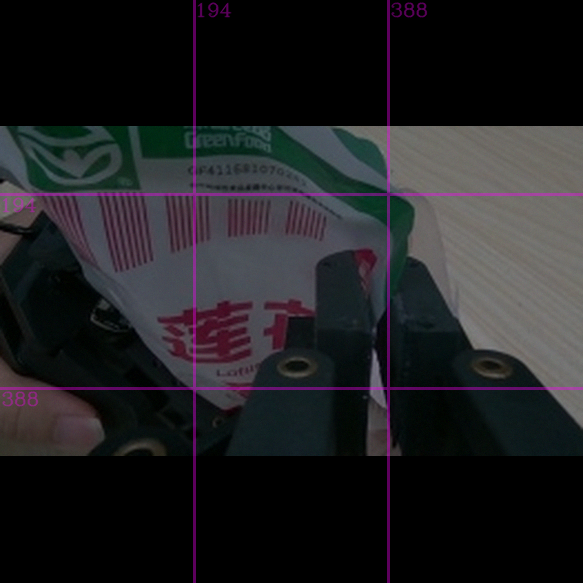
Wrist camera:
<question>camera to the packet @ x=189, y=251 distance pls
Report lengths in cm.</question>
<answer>The depth is 10.8 cm.</answer>
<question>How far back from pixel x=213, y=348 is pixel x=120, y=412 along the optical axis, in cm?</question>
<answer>My estimate is 4.8 cm.</answer>
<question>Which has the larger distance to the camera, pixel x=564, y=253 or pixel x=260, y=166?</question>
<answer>My answer is pixel x=564, y=253.</answer>
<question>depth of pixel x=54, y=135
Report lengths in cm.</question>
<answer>About 10.3 cm.</answer>
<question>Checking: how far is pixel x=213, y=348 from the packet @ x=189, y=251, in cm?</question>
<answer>That's roughly 3.3 cm.</answer>
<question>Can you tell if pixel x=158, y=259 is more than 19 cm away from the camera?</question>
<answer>No.</answer>
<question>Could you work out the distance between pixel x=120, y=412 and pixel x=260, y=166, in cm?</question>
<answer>I get 12.1 cm.</answer>
